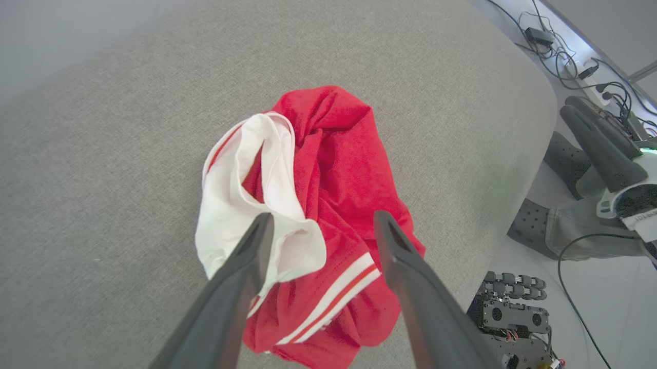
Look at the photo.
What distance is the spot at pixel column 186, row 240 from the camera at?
0.208 m
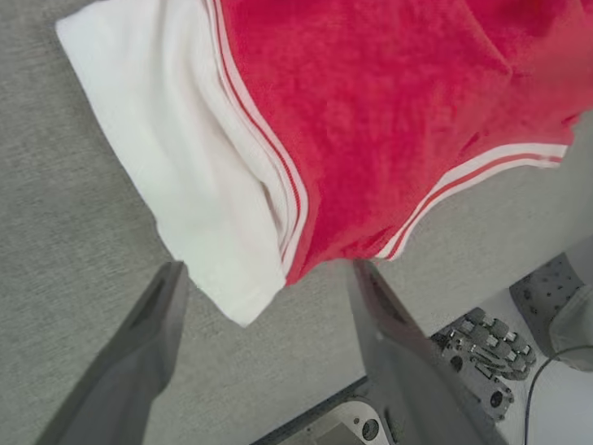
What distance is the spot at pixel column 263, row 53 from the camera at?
0.166 m
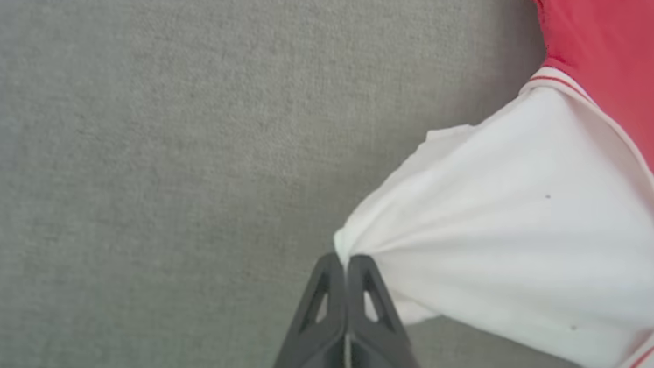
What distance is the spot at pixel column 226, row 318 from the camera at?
0.177 m
